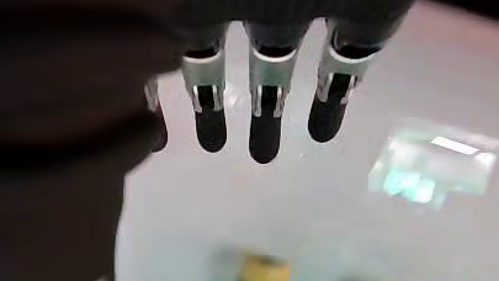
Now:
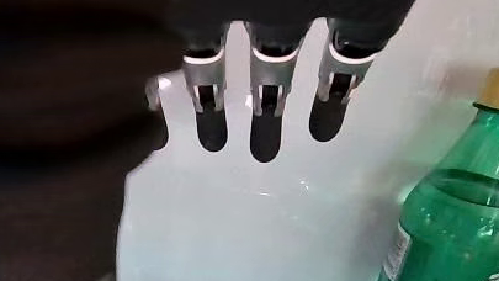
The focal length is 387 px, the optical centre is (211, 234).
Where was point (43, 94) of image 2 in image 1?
on the gripper
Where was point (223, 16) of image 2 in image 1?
on the gripper
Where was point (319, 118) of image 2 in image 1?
on the gripper
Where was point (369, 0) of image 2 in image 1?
on the gripper
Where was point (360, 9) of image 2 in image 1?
on the gripper
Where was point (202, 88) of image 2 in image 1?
on the gripper
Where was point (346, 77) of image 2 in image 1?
on the gripper
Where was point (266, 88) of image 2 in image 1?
on the gripper
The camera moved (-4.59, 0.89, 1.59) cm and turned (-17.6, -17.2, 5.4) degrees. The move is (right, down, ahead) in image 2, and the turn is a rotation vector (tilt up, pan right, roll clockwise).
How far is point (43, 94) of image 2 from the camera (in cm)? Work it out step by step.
Match in image 1: it moves with the camera, so can't triangulate
Estimated depth ≈ 4.5 cm
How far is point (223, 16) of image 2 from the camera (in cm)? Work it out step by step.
Match in image 1: it moves with the camera, so can't triangulate
Estimated depth ≈ 6.4 cm
